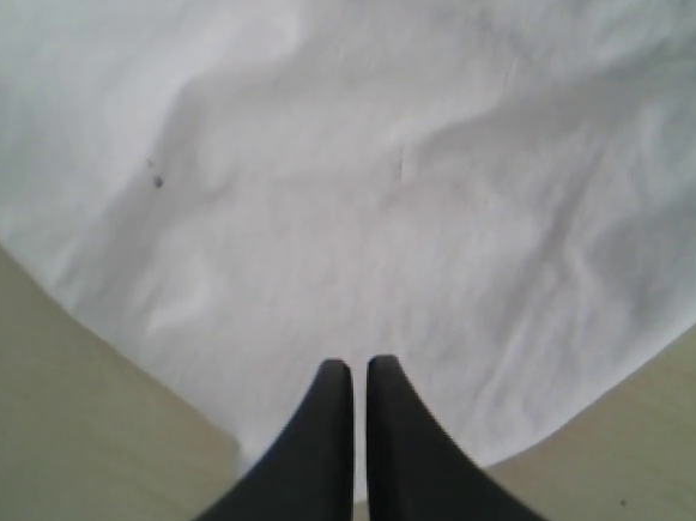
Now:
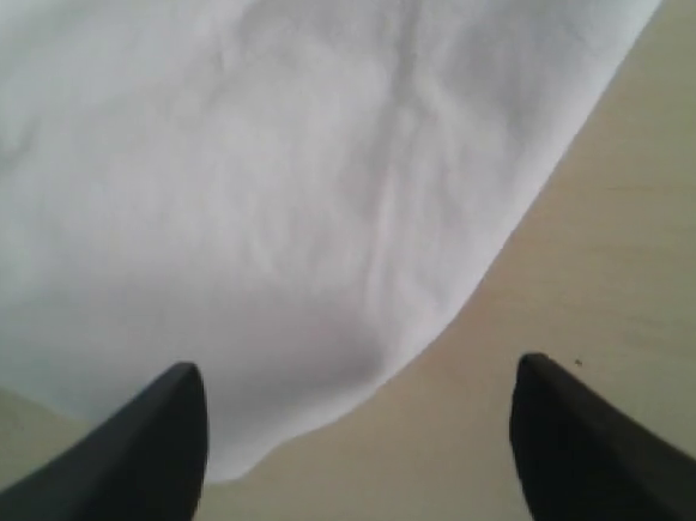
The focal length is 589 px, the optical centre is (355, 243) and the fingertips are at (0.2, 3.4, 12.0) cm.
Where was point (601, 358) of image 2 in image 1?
[641, 505]
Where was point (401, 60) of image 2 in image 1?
[555, 226]
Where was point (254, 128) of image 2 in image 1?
[416, 238]
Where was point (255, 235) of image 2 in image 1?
[397, 324]
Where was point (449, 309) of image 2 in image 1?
[539, 435]
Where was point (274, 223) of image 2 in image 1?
[416, 320]
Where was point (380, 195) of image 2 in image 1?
[512, 328]
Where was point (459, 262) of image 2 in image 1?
[561, 402]
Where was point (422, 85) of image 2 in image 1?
[569, 253]
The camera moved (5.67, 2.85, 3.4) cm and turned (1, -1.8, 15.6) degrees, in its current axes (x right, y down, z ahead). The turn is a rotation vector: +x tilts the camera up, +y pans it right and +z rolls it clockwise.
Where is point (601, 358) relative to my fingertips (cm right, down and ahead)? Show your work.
Match in image 1: (641, 505)
Lens distortion: small
Without the rotation = (641, 505) rotated by (-1, 1.8, -15.6) degrees = (729, 431)
Parallax in x = 729 - 601 = 128 px
Pixels from centre = 729 - 355 = 374 px
Depth = (focal length × move right - pixels from centre × move ahead) / parallax = (589 × 5.67 - 374 × 3.4) / 128 = (3339.63 - 1271.6) / 128 = 2068.03 / 128 = 16.2 cm
Right of the camera = (x - centre x) × depth / focal length = (601 - 355) × 16.2 / 589 = 6.8 cm
Down from the camera = (y - centre y) × depth / focal length = (358 - 243) × 16.2 / 589 = 3.2 cm
From the fingertips = (right, down, depth) - fingertips = (6.8, 3.2, 16.2) - (0.2, 3.4, 12.0) = (6.6, -0.2, 4.2) cm
Between the fingers? no
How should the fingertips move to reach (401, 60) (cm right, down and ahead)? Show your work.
Match in image 1: (555, 226)
Lens distortion: small
Without the rotation = (555, 226) rotated by (-1, 1.8, -15.6) degrees = (565, 180)
Parallax in x = 565 - 401 = 164 px
Pixels from centre = 565 - 355 = 210 px
Depth = (focal length × move right - pixels from centre × move ahead) / parallax = (589 × 5.67 - 210 × 3.4) / 164 = (3339.63 - 714) / 164 = 2625.63 / 164 = 16.0 cm
Right of the camera = (x - centre x) × depth / focal length = (401 - 355) × 16.0 / 589 = 1.2 cm
Down from the camera = (y - centre y) × depth / focal length = (60 - 243) × 16.0 / 589 = -5.0 cm
From the fingertips = (right, down, depth) - fingertips = (1.2, -5.0, 16.0) - (0.2, 3.4, 12.0) = (1.0, -8.4, 4.0) cm
Between the fingers? no
